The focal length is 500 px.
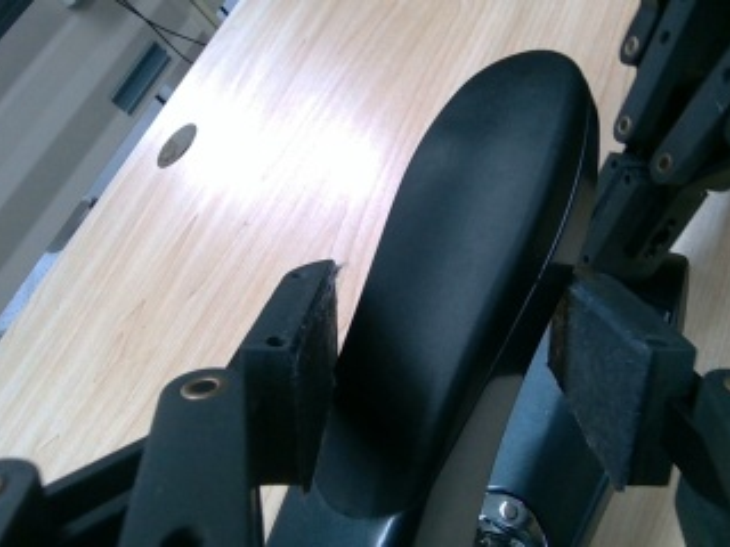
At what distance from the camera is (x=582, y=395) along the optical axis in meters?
0.084

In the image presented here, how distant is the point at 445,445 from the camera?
3.10 inches

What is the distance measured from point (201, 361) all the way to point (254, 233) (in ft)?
0.280

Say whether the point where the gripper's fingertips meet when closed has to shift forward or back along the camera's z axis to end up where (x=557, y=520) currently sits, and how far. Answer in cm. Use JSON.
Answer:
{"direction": "forward", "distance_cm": 2.7}

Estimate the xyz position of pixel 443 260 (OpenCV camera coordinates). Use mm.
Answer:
(14, -2, 85)

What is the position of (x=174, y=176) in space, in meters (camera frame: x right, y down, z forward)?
(-0.160, -0.082, 0.428)

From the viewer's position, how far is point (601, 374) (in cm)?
7.8

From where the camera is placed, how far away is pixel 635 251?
5.48 inches

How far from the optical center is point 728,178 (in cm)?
11.5

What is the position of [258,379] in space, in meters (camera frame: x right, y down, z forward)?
(-0.015, 0.016, 0.074)

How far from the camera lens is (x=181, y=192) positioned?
0.407 metres

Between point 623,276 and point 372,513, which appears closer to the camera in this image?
point 372,513

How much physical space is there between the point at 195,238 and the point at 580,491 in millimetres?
299

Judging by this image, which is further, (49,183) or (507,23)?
(49,183)

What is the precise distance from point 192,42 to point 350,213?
1462 millimetres

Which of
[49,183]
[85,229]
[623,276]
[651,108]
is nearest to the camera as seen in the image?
[651,108]

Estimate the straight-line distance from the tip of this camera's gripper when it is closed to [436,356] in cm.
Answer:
3.2

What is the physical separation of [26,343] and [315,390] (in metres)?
0.443

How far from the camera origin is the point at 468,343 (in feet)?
0.257

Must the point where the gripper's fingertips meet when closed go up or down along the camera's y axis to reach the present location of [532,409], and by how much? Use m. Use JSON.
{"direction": "down", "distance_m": 0.037}

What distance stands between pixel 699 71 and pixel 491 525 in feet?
0.449

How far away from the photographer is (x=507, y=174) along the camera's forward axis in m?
0.082

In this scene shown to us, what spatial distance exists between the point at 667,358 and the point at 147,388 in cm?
30.1

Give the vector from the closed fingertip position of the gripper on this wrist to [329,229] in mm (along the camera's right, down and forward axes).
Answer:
(-36, -32, 170)

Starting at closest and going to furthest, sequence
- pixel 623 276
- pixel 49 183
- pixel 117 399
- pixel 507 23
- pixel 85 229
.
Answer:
pixel 623 276 → pixel 507 23 → pixel 117 399 → pixel 85 229 → pixel 49 183

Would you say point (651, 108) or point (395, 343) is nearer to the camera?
point (395, 343)

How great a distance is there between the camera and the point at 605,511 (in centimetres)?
14.5
